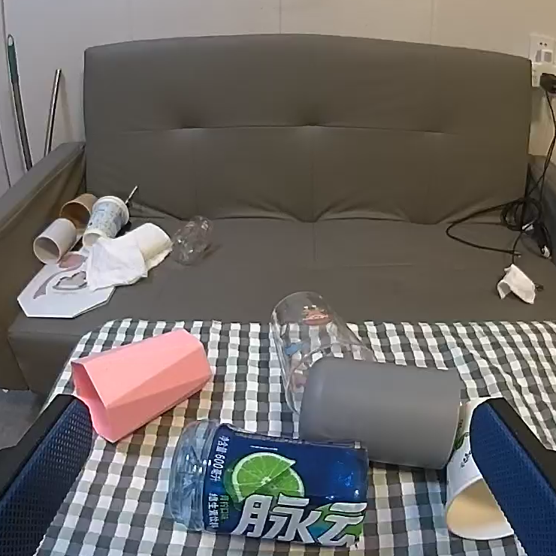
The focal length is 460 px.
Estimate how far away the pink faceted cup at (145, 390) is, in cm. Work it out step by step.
Real span: about 5.8 cm
Endpoints: (131, 343), (155, 419)
Span in pixels = sqrt((155 - 131)^2 + (419 - 343)^2) = 80 px
Depth = focal length * real span / span in pixels = 460 * 5.8 / 80 = 33.4 cm
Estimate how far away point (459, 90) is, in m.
1.020
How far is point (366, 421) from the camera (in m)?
0.280
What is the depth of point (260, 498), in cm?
22.7
